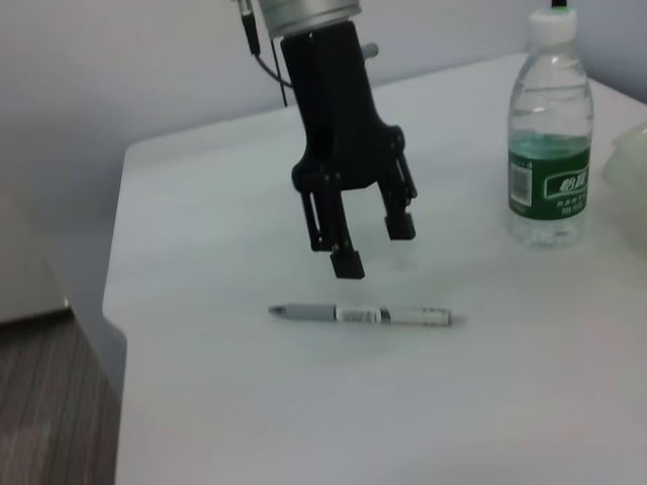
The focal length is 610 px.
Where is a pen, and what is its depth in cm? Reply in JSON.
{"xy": [363, 316], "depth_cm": 45.1}
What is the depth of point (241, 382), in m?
0.42
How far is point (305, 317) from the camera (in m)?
0.46
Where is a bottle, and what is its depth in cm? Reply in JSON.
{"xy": [549, 131], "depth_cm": 44.1}
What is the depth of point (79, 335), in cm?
177.9
